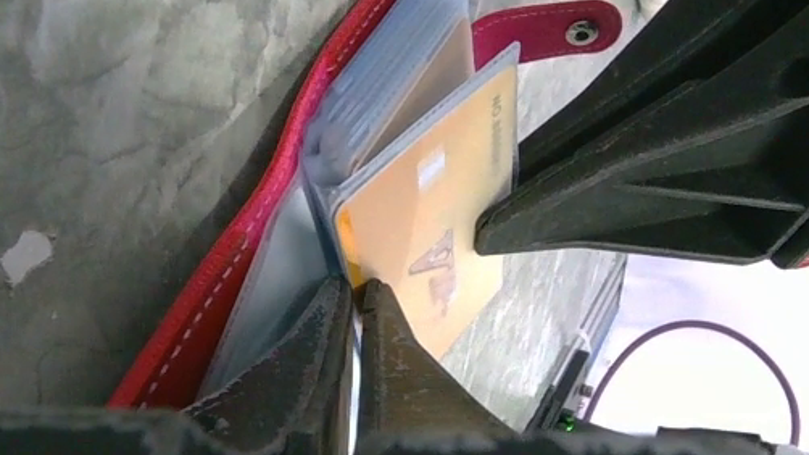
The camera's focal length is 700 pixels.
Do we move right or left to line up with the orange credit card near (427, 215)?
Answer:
right
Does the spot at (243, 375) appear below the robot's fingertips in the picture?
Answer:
yes
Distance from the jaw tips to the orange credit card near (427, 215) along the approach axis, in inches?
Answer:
0.6 in
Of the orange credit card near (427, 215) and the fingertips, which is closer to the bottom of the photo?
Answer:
the fingertips
